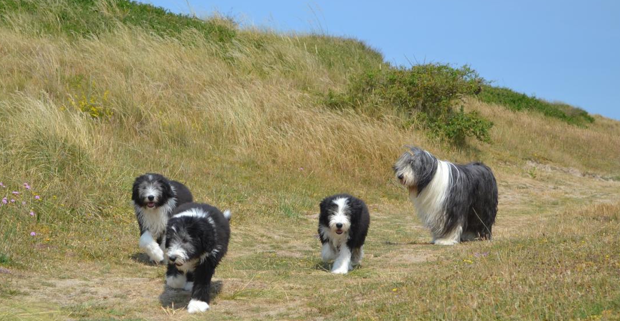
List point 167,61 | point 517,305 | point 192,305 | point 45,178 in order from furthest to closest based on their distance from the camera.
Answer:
1. point 167,61
2. point 45,178
3. point 192,305
4. point 517,305

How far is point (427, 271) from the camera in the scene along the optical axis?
25.8ft

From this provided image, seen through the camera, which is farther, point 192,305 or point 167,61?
point 167,61

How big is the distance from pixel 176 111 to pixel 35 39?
5575 millimetres

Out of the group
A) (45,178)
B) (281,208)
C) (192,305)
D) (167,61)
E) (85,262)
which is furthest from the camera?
(167,61)

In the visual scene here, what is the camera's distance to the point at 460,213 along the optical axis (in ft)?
34.2

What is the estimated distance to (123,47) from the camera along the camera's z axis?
68.6 ft

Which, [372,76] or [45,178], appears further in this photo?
[372,76]

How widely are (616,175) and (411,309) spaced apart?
21.3m

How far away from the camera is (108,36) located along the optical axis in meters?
21.6

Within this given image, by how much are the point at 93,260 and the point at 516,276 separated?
5.33 m

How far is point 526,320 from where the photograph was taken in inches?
197

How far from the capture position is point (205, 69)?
20635 millimetres

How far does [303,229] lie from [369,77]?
9.85 meters

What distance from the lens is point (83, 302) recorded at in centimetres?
707

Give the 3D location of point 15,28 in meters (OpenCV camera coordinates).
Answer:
(-8.71, -3.91, 20.63)

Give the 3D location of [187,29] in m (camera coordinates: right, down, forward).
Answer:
(-4.28, -4.58, 24.50)

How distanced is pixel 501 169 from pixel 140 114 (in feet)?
35.1

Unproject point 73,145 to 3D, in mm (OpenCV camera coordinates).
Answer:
(-4005, -258, 11798)

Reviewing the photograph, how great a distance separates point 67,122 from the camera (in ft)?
45.3

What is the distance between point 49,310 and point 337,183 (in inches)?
377

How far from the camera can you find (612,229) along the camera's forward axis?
9.34 meters
